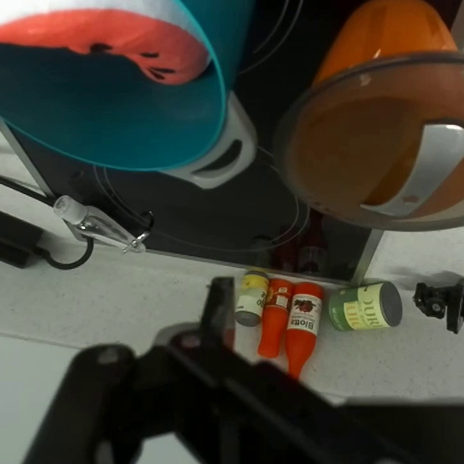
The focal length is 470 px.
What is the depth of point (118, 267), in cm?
53.2
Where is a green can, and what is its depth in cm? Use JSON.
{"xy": [367, 307], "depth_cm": 43.8}
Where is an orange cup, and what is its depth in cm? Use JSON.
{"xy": [392, 36], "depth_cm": 17.2}
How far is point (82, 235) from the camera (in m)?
0.48
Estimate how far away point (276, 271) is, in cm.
48.2
